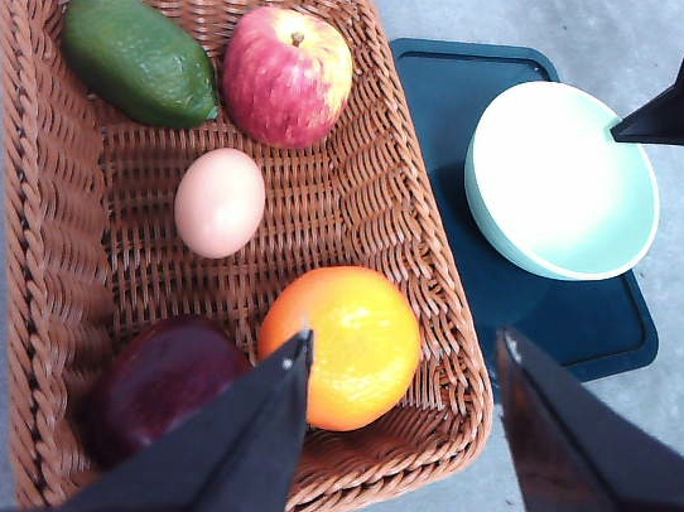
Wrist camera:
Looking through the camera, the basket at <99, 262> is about 0.281 metres away.
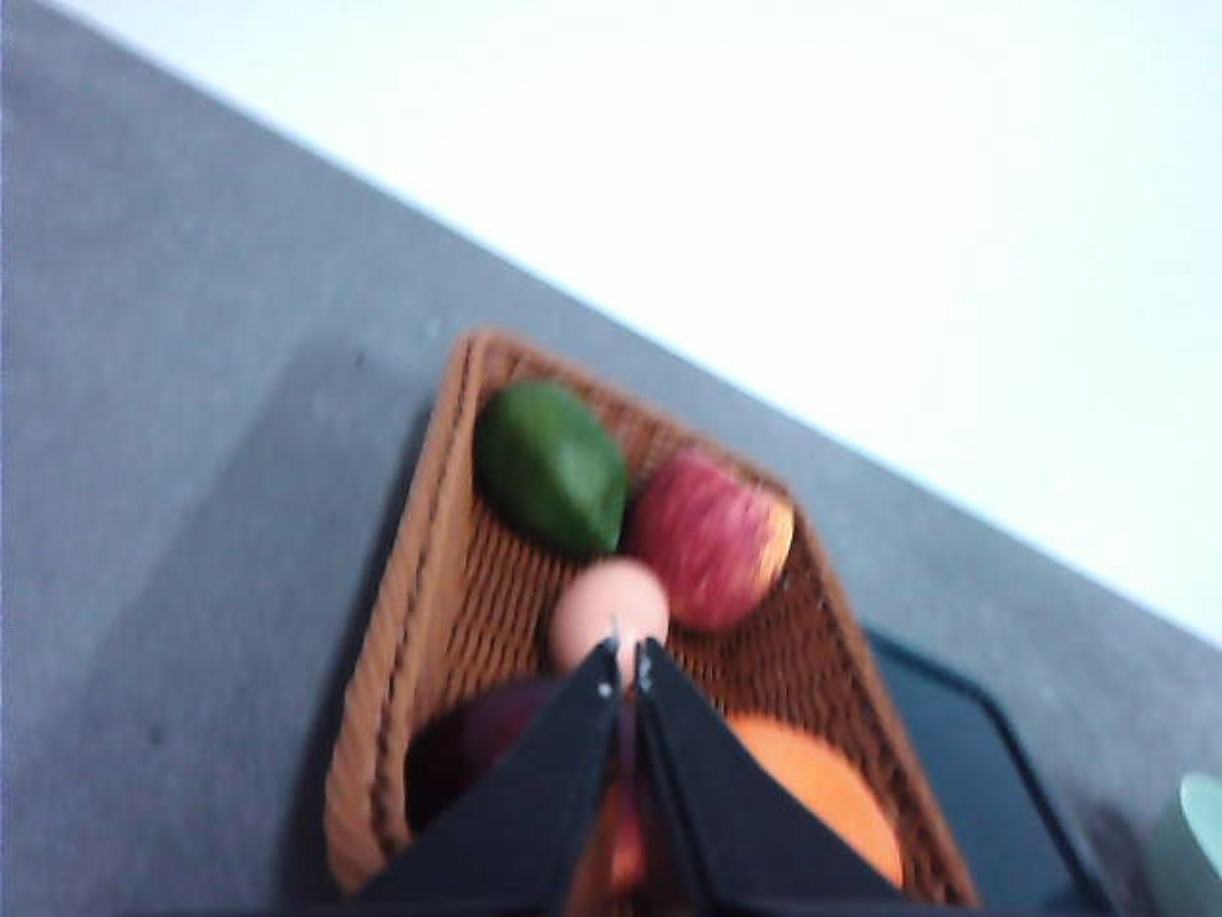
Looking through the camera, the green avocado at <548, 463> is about 0.360 metres away.
